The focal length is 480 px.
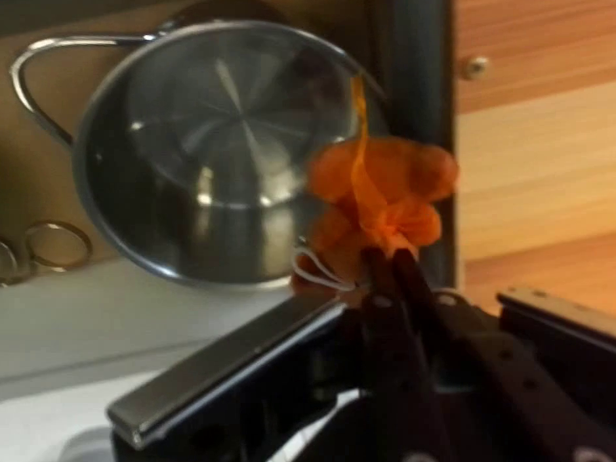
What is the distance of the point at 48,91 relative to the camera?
0.226 meters

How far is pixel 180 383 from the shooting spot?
0.093 metres

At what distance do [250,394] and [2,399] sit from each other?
6.48 inches

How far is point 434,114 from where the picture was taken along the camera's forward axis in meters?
0.166

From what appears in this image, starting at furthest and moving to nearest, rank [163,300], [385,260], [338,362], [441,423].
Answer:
[163,300] → [385,260] → [338,362] → [441,423]

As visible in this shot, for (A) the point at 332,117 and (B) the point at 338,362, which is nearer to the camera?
(B) the point at 338,362

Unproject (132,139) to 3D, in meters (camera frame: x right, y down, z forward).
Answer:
(-0.080, -0.042, 0.221)

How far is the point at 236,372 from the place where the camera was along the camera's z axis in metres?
0.096

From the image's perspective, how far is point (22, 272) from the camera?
0.919ft

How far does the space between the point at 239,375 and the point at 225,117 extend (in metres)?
0.164

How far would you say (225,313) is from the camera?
0.227m

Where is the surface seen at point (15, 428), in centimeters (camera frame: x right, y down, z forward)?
(-12.9, 8.7, 21.3)

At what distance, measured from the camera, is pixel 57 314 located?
0.808 feet

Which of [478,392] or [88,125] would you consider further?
[88,125]

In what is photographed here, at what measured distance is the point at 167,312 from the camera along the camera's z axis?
0.773ft

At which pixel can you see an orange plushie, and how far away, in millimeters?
(395, 168), 159 millimeters

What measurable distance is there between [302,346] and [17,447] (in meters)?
0.186

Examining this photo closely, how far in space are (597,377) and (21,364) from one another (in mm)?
227
